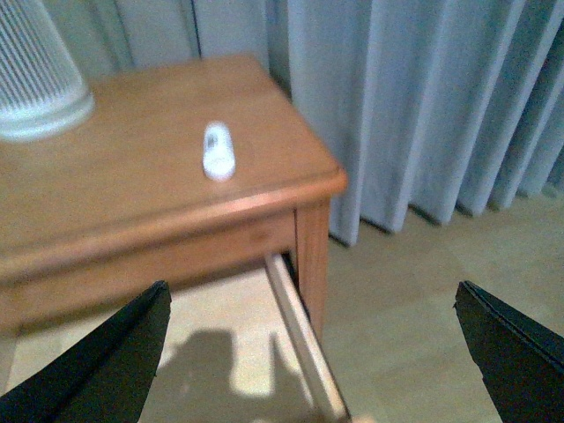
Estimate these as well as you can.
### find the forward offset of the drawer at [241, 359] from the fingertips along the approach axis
Around 20.1 cm.

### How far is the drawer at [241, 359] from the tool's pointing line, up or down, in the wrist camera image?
28.9 cm down.

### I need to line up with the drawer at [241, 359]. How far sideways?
5.7 cm left.

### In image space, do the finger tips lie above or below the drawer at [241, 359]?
Above.

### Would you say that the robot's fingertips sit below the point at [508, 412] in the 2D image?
No.

